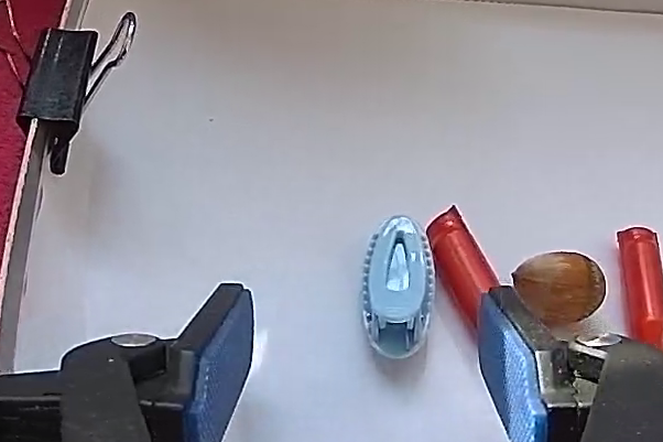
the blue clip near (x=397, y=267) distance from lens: 199 mm
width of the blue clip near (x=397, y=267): 17 mm
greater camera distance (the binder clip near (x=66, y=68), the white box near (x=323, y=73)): the white box
